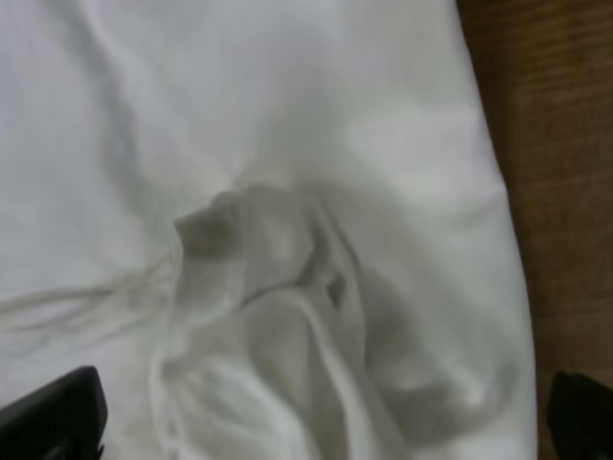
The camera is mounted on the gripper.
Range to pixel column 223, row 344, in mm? Looks like 175 millimetres.
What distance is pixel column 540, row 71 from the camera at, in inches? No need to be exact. I'd estimate 6 inches.
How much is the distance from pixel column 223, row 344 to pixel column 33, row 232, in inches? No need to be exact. They're about 4 inches apart.
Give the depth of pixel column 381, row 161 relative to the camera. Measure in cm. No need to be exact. Depth: 16 centimetres.
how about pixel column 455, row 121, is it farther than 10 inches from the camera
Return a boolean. false
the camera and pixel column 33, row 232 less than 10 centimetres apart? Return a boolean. false
